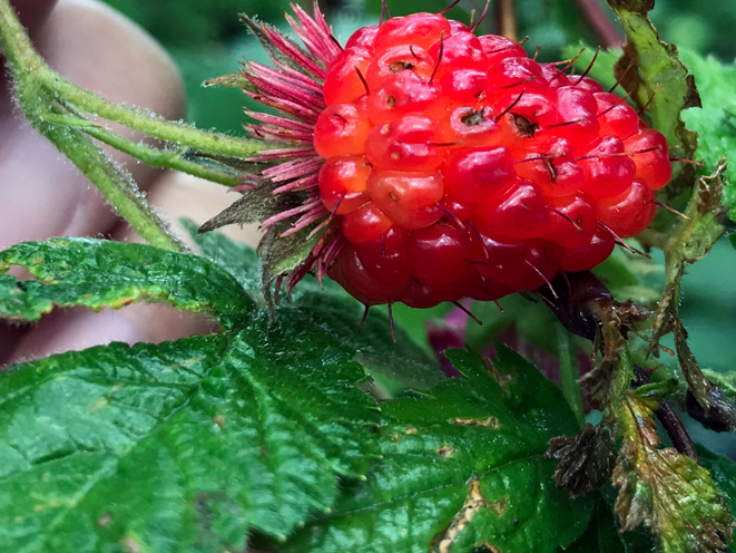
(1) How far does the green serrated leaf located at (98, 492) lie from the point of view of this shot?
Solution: 0.068 meters
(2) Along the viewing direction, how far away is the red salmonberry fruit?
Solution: 0.076 meters
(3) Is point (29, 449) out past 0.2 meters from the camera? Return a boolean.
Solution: false
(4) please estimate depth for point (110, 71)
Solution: 0.116 meters
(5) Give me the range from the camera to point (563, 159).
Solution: 0.076 meters
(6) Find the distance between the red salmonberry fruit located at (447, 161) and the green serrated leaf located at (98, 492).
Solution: 0.028 meters
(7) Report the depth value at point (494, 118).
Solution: 0.077 meters
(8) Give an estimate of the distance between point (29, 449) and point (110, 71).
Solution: 0.052 meters
